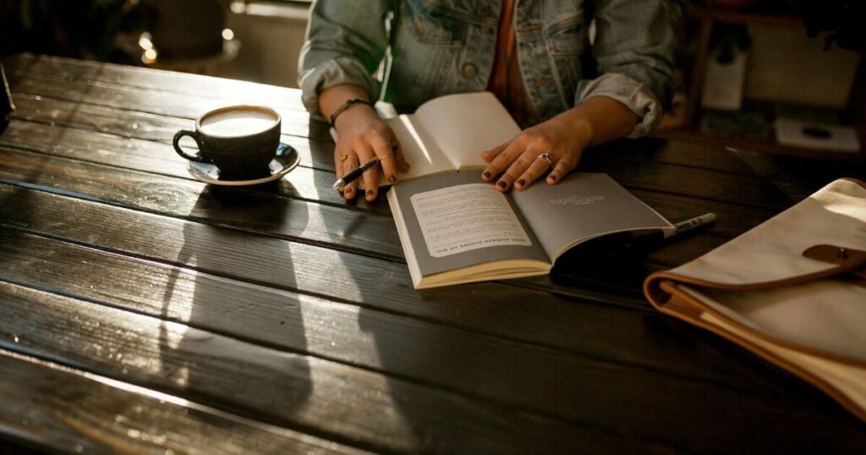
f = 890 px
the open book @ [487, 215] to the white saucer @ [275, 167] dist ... 29 centimeters
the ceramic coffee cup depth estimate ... 102 centimeters
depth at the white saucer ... 110 centimeters
